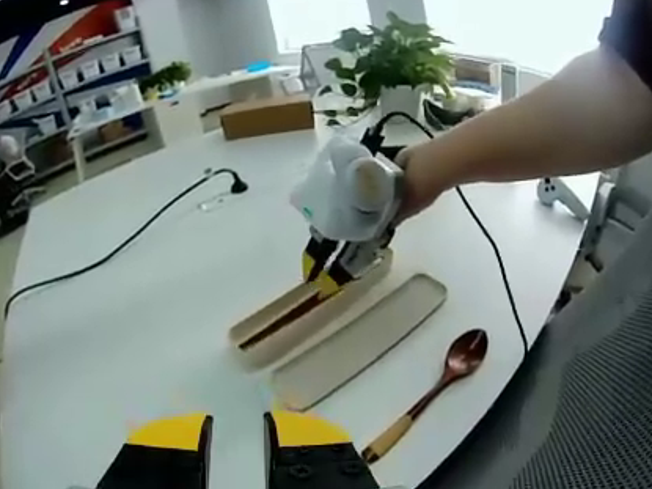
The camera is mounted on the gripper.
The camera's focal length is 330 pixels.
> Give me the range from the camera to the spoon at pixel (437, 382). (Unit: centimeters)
30.3
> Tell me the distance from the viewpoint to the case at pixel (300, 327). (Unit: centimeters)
37.2
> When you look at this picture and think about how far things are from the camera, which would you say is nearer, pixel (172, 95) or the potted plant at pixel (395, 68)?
potted plant at pixel (395, 68)
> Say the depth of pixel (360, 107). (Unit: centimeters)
96.3
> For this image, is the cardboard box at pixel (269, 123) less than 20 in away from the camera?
no
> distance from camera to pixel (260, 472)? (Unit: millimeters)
236
